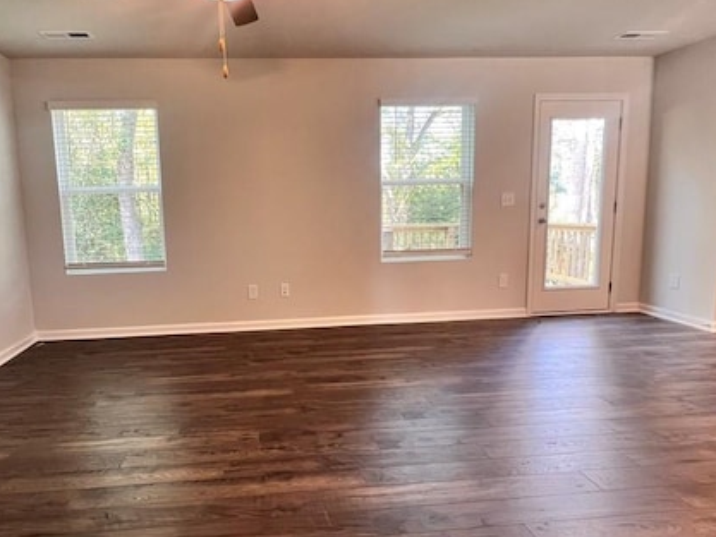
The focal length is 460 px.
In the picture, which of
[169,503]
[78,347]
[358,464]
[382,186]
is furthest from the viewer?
[382,186]

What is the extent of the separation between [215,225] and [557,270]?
334 cm

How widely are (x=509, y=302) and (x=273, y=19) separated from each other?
335 cm

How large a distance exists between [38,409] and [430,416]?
229 centimetres

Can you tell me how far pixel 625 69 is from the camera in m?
4.76

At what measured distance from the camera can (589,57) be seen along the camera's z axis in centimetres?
464

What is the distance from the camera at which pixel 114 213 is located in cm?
385

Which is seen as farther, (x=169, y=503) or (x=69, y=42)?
(x=69, y=42)

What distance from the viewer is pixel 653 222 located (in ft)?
16.2

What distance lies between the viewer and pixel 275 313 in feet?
14.1

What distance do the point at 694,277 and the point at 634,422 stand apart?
2.50 m

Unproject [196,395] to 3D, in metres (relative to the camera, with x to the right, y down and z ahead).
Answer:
(-1.03, 0.79, 2.76)

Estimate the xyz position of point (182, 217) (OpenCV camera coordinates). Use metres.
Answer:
(-1.60, -0.47, 3.94)

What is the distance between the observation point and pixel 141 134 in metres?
3.80

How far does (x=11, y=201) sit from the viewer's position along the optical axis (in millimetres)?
3401

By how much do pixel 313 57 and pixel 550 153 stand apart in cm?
239

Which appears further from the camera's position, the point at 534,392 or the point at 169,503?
the point at 534,392

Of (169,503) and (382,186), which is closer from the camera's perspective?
(169,503)

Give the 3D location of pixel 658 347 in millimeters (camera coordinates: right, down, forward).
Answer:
(2230, 599, 3974)

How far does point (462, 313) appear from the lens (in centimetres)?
474

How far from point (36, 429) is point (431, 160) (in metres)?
3.78

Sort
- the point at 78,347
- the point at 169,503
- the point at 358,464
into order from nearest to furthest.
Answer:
the point at 169,503 → the point at 358,464 → the point at 78,347

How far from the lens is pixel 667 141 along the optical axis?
4754 mm
